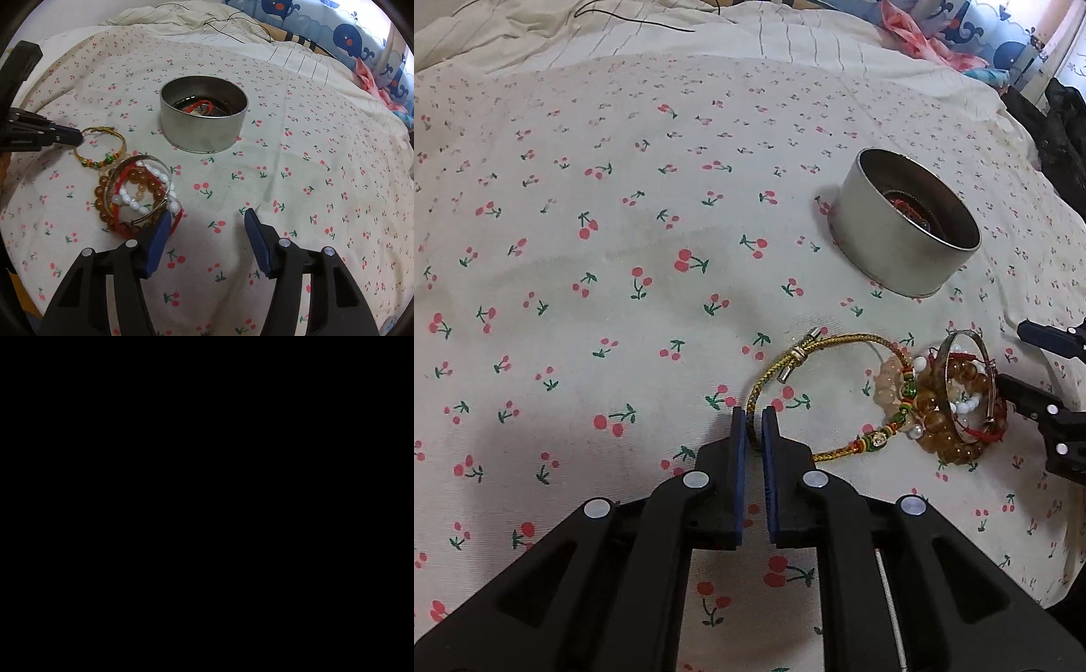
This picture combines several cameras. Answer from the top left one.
Estimate the camera's range to point (263, 57). (Unit: inches)
roughly 16.5 in

From where this photo was taken, how far away is point (276, 177) (inches)?
roughly 6.0 in

Could you check if point (301, 73) is closer to the camera than 39 in?
yep

